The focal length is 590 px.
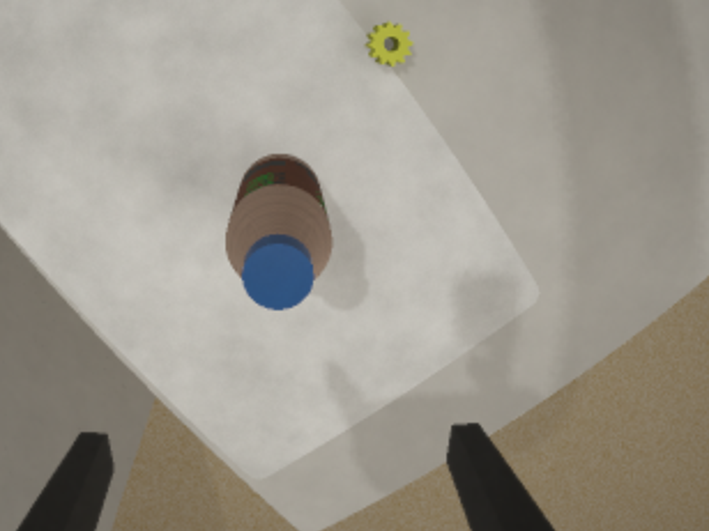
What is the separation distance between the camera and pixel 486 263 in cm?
41.1

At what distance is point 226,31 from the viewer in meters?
0.335

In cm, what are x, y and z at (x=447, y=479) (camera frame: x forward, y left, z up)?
(147.3, -25.5, -55.5)

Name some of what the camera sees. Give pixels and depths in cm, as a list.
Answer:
- gear [378,44]: 33.1 cm
- bottle [279,224]: 26.0 cm

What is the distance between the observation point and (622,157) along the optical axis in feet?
1.296

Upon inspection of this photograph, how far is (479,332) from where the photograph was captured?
16.97 inches

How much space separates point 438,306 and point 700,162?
0.778ft

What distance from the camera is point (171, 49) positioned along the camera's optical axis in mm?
335

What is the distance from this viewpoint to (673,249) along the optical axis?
0.427 m

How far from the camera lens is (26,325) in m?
0.819

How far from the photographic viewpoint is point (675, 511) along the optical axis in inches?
65.78

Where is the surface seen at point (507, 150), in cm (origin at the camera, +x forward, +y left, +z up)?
(38.4, -10.4, 7.6)
